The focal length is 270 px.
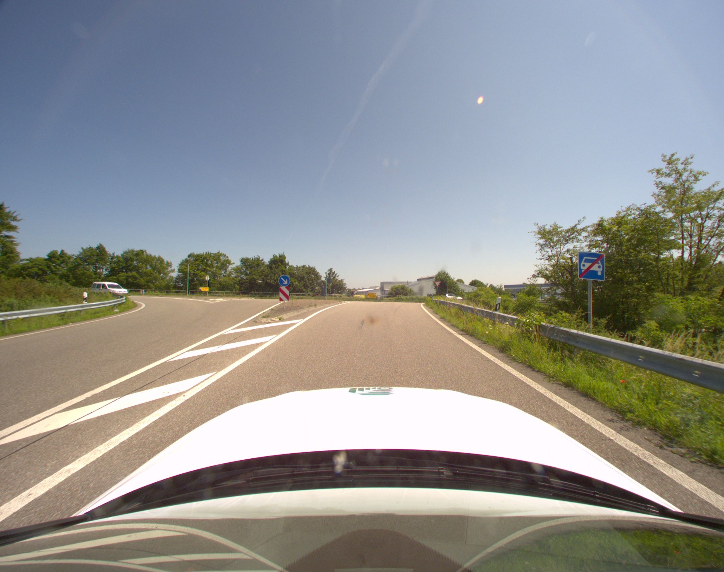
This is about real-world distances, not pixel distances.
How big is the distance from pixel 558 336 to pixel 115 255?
232ft

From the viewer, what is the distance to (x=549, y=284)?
12.7 m

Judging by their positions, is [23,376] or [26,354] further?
[26,354]

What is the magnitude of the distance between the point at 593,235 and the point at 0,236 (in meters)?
48.9

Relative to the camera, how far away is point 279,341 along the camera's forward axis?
7320 millimetres

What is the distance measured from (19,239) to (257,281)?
28.5m

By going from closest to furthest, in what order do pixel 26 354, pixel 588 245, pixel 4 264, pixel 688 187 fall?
pixel 26 354
pixel 688 187
pixel 588 245
pixel 4 264

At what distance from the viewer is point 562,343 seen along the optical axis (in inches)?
224

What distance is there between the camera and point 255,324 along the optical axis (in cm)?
1019

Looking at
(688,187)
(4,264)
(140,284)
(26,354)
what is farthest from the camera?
(140,284)

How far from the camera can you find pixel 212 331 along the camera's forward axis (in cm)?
897

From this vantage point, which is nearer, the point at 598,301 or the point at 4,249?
the point at 598,301

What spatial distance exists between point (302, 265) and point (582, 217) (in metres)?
50.8

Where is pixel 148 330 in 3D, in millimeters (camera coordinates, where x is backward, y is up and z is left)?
(-9434, -1594, 7625)

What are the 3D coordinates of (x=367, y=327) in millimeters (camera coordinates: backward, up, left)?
(-9841, -1542, -22)

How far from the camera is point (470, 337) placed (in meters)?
8.17

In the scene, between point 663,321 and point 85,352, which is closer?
point 85,352

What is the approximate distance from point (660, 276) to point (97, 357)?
16.5m

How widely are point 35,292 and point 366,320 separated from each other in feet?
85.0

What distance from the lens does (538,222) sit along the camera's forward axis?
14103 mm

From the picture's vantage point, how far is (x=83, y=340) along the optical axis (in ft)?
25.6

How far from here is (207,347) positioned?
6772 mm

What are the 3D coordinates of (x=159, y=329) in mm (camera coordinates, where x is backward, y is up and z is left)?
(-9639, -1599, 7371)
